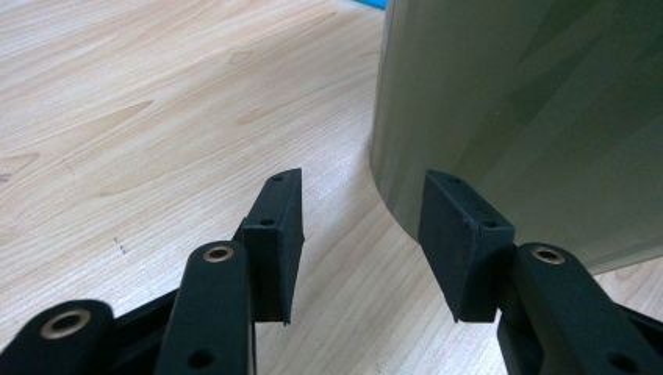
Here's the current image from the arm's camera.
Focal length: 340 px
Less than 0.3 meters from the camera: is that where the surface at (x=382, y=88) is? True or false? true
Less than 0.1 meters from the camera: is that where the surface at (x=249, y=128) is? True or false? false
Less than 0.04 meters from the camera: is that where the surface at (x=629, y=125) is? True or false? false
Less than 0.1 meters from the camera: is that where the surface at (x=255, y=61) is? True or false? false
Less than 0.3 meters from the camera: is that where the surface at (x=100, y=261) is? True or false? true
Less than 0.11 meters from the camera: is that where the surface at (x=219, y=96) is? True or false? false
